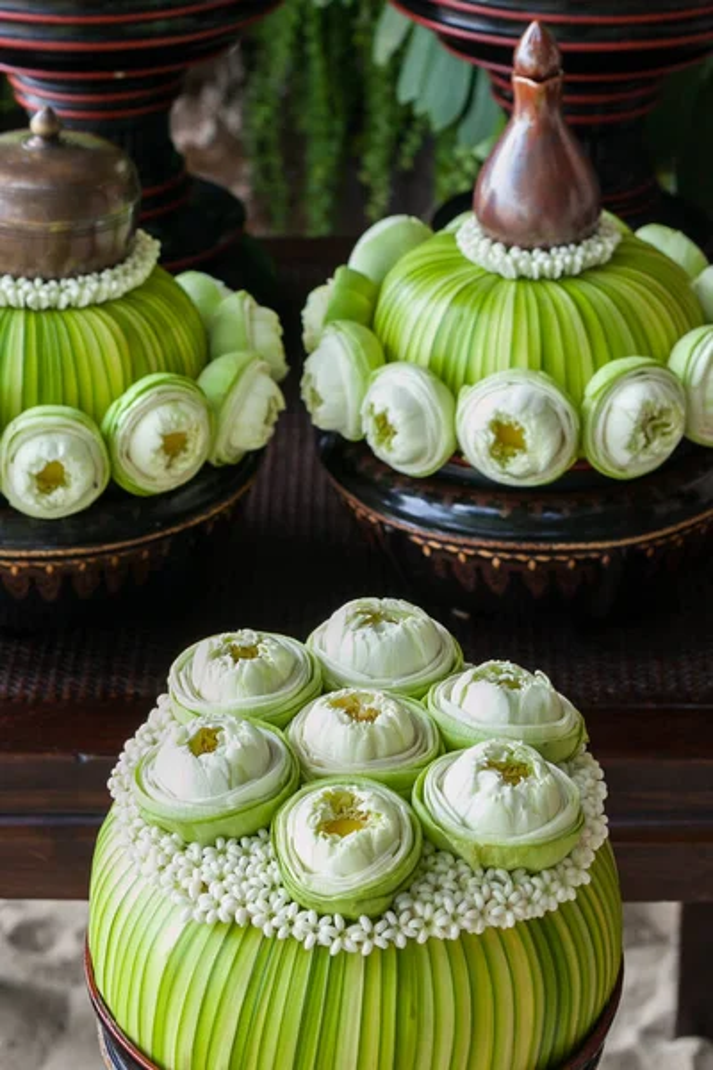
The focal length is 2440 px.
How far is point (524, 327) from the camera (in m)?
1.48
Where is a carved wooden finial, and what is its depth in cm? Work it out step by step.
Location: (537, 161)
Opposite edges: (537, 24), (537, 246)
Size in pixels = 246 - 24 = 222 px
Physical size: about 13.5 cm
Depth = focal length * physical size / size in pixels = 2440 * 13.5 / 222 = 148.4 cm
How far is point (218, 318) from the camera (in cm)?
157.4
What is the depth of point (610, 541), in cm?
151.1
